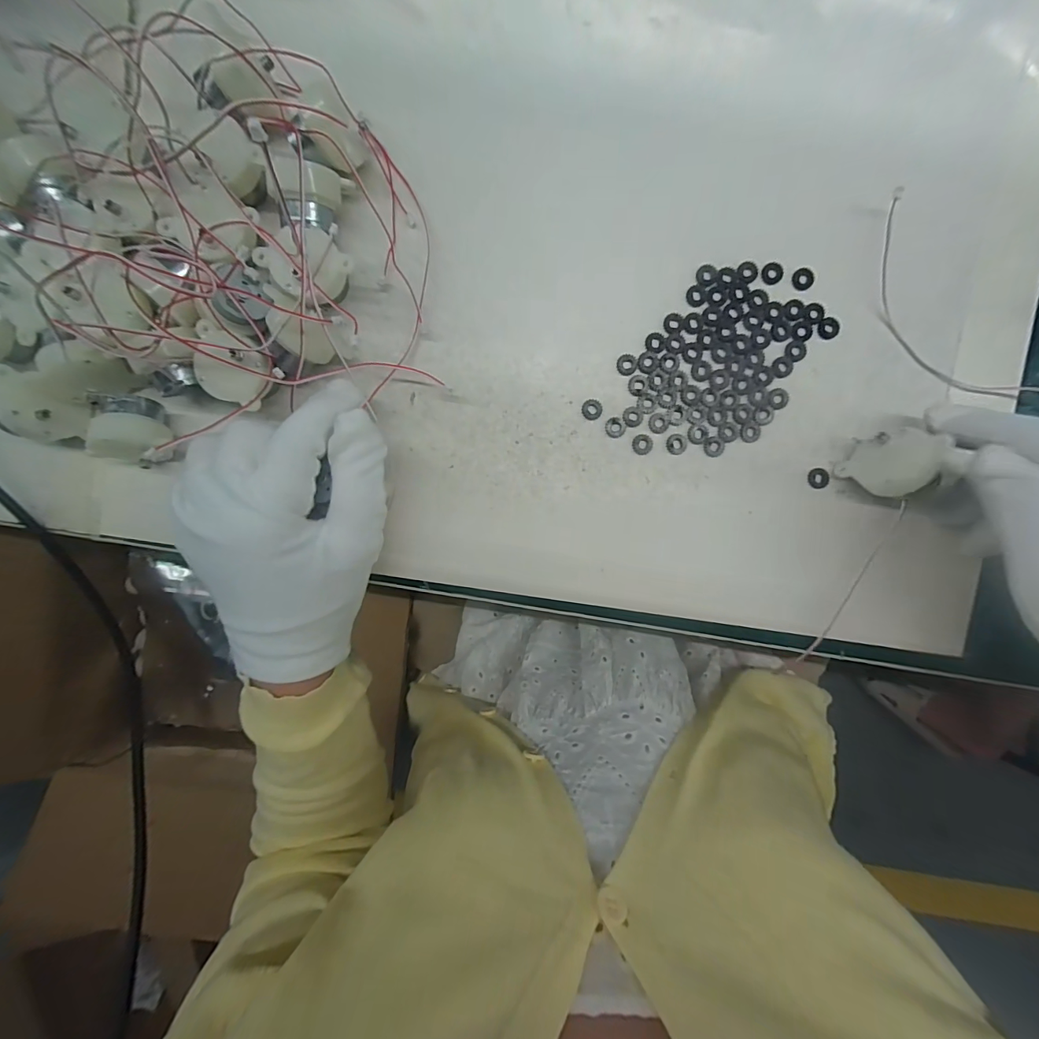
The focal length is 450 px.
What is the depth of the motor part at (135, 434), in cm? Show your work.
Edge pixels: (85, 436), (173, 436)
True size ~ 4.5 cm
Size in the image = 173 - 85 = 88 px
Depth = focal length * true size / size in the image = 450 * 4.5 / 88 = 23.0 cm
